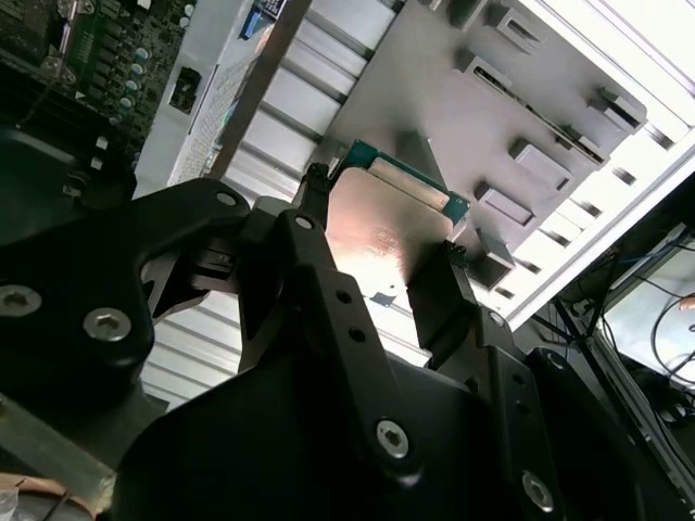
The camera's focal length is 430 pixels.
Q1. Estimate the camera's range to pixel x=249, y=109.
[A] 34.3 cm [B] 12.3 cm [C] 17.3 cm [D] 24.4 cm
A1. [A]

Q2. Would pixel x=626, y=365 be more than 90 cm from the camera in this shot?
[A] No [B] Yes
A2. [B]

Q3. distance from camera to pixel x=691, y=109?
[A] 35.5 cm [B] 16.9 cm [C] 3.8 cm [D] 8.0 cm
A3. [A]

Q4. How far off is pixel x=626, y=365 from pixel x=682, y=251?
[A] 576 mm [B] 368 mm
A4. [A]

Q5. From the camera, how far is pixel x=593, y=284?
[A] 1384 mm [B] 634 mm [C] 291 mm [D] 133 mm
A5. [A]

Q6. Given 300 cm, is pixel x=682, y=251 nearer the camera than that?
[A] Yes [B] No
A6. [A]

